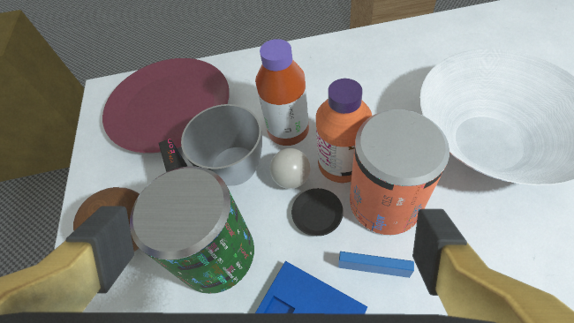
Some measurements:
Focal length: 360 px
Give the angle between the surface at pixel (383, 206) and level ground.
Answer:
90 deg
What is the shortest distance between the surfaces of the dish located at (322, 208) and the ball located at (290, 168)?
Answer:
7 millimeters
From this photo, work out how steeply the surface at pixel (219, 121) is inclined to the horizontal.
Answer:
80 deg
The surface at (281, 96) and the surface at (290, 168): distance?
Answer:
72 millimeters
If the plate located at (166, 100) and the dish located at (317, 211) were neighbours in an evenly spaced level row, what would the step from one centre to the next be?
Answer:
243 millimeters
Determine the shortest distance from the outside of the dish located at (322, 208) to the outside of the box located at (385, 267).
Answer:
24 millimeters
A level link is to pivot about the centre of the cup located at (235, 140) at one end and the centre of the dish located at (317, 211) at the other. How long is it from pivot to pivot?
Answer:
112 millimeters
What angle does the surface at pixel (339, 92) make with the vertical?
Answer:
90 deg
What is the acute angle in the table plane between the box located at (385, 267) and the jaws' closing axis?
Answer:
9 deg
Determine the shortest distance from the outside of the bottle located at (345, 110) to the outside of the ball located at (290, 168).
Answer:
11 millimeters
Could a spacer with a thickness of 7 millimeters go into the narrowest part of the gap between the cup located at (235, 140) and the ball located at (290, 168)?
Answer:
yes
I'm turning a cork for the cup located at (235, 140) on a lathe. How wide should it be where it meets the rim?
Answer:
77 millimeters
